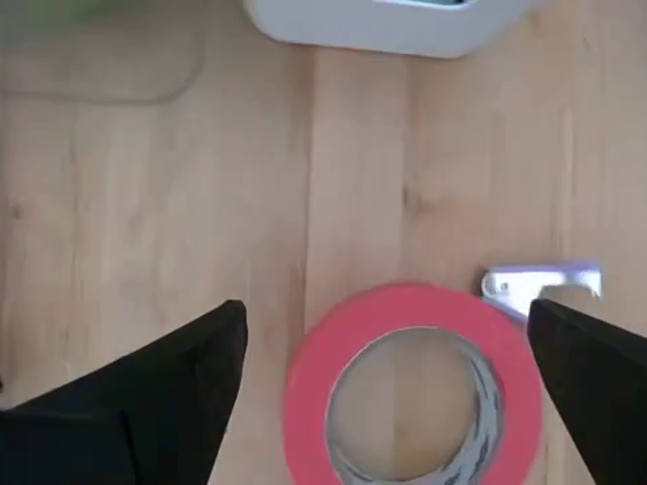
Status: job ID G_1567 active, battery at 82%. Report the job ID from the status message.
G_1567
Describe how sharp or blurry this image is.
The image is somewhat soft and blurry, with little fine detail.
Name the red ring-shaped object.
A roll of tape
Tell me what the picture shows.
A wooden surface holds a red roll of tape, a small metal and purple tool, and part of a white object at the top, with black gripper fingers at the lower corners.
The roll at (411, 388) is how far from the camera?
20.3cm
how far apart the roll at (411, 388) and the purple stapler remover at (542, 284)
7.7cm
